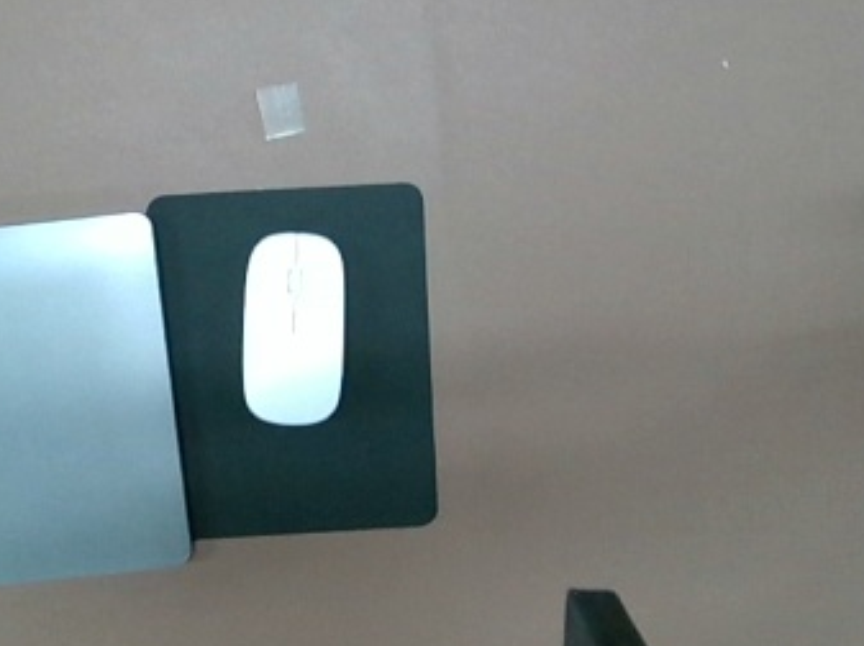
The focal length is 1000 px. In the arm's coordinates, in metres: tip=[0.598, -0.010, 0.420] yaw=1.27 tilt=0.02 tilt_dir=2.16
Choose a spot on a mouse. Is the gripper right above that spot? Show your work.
Mouse: pixel (296, 270)
Going straight down, the gripper lands at: (313, 288)
Error right in the image ≈ -0.011 m
Error up in the image ≈ 0.010 m
Image right, in the arm's axes = (cos(yaw), sin(yaw)) = (cos(1.27), sin(1.27)) = (0.296, 0.955)
Image up, in the arm's axes = (-sin(yaw), cos(yaw)) = (-0.955, 0.296)
Move = error right × image right + error up × image up = -0.011 × (0.296, 0.955) + 0.010 × (-0.955, 0.296) = (-0.013, -0.008) m
Goal = tip + move = (0.598, -0.010) + (-0.013, -0.008) = (0.585, -0.018) m
Distance to move = √((-0.013)² + (-0.008)²) = 0.015 m
Lined up (within 0.02 m)? 0.015 < 0.02, so yes
